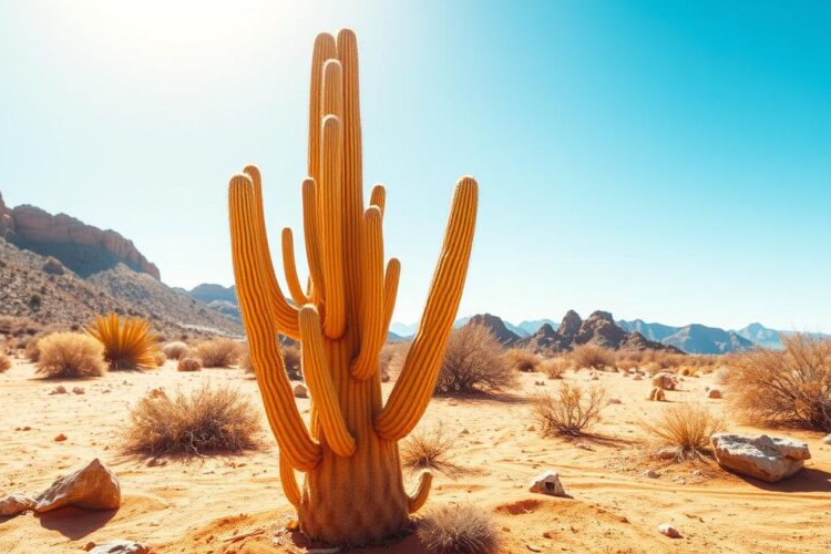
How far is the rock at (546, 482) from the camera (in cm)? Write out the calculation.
Edges: (527, 488), (565, 494)
Physical size ≈ 34.5 cm
Size in pixels = sqrt((565 - 527)^2 + (494 - 488)^2) = 38 px
Focal length ≈ 500 px
Depth = focal length * physical size / size in pixels = 500 * 34.5 / 38 = 453.9 cm
